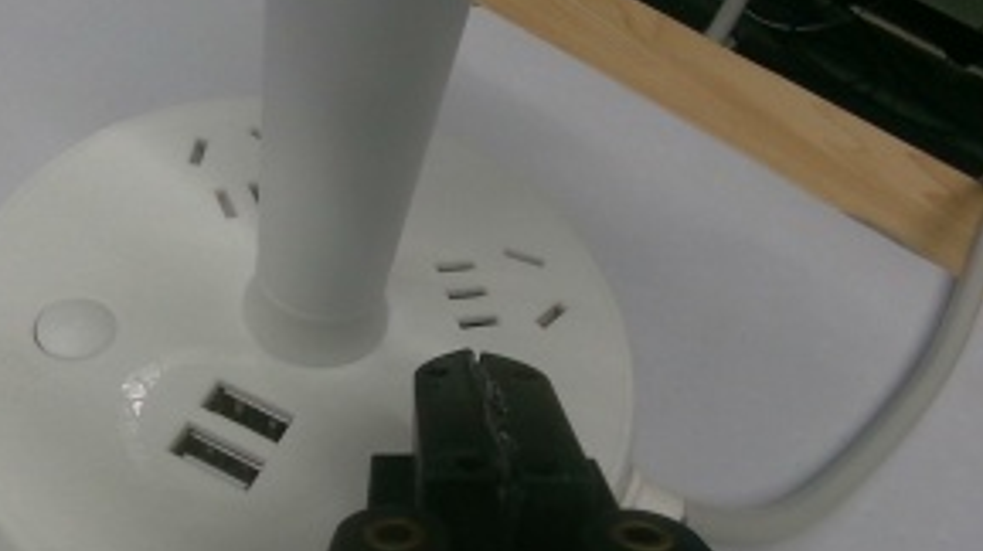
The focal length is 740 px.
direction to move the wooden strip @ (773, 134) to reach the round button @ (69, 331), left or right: left
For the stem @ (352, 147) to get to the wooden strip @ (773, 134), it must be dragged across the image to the right.
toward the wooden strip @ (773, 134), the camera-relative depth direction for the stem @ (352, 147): farther
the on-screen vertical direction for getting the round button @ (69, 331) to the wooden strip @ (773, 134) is up
